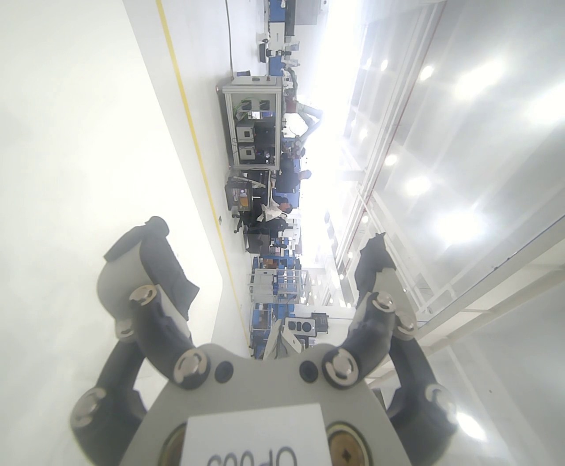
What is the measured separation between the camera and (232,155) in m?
3.323

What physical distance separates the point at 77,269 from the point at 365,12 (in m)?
8.347

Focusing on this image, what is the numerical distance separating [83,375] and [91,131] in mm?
327

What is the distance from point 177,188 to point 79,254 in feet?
0.919

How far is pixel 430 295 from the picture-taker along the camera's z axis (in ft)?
12.843

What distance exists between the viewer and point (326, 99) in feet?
20.281

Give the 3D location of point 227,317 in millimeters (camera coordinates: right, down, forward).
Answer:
(-819, 1589, 3640)

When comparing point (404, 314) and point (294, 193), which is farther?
point (294, 193)

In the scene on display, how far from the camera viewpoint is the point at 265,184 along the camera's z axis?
3.472 m

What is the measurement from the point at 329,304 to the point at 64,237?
291.18 inches

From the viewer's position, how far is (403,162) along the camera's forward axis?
4.818m

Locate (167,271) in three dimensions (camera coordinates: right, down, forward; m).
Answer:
(-0.054, 0.021, 0.101)

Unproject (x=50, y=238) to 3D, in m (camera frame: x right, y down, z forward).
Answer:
(-0.253, 0.008, 0.225)

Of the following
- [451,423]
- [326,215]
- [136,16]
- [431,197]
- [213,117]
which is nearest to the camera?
[451,423]

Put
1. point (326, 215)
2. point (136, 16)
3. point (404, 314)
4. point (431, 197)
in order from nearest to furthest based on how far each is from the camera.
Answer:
point (404, 314), point (136, 16), point (431, 197), point (326, 215)

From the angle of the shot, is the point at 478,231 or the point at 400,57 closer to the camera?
the point at 478,231

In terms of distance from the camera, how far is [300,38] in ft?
18.333

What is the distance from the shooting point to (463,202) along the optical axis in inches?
128.18

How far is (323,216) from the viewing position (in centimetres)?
719.6

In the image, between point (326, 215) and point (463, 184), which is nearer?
point (463, 184)

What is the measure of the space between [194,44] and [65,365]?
8.479ft

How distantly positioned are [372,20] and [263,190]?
6.153m

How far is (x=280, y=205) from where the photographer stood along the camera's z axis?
12.720 ft
